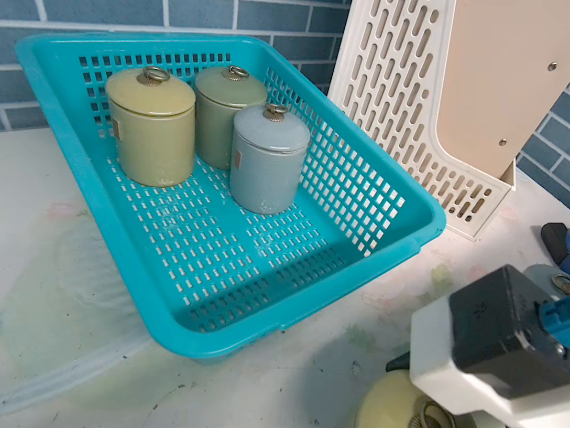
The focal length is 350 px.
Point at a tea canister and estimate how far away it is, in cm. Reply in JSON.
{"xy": [150, 96], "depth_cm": 33.3}
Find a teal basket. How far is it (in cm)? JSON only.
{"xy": [227, 274], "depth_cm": 34.6}
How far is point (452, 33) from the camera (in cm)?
36.3
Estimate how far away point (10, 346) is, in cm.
25.9
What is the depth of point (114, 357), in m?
0.273
